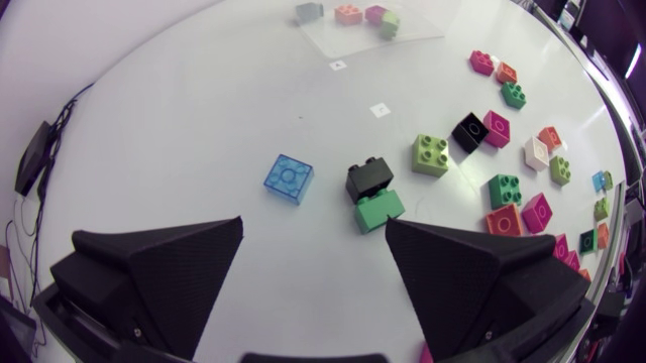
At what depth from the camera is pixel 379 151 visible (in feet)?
0.695

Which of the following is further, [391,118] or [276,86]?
[276,86]

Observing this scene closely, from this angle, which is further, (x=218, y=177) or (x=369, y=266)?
(x=218, y=177)

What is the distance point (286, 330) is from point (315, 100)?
0.744 feet

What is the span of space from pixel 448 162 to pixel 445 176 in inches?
0.67

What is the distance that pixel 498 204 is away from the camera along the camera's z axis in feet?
0.548

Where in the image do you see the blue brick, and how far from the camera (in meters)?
(290, 178), 0.186 meters

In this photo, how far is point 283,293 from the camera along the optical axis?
6.45 inches

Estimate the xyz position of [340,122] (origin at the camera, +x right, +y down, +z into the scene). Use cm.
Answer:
(2.8, -4.3, 22.9)

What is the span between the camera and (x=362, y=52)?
0.905 feet

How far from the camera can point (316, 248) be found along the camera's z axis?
179 mm

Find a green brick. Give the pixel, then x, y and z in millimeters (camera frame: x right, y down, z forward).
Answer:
[379, 210], at (47, 33, 158)

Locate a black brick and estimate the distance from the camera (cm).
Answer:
[368,178], 16.8 cm

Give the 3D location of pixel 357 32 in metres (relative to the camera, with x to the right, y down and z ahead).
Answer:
(0.055, -0.163, 0.246)

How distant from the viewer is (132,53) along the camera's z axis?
365 millimetres

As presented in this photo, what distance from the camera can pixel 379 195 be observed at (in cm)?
16.6

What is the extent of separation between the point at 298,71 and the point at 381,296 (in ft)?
0.850

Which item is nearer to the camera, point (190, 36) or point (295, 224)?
point (295, 224)

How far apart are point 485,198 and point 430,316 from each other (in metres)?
0.179

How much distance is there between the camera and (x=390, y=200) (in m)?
0.160
